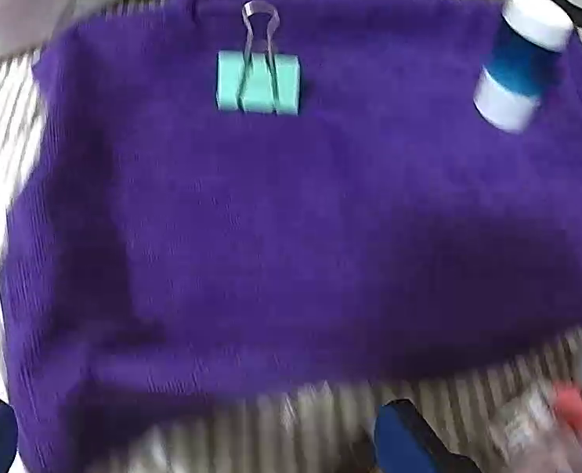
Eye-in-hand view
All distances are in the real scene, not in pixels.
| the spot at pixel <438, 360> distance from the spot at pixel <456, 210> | 7.5 centimetres. |
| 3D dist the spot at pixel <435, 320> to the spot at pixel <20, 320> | 14.8 centimetres. |
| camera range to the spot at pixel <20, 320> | 12.9 centimetres. |
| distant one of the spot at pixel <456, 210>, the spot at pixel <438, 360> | The spot at pixel <456, 210>. |
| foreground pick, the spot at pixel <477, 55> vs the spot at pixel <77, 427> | The spot at pixel <77, 427>. |
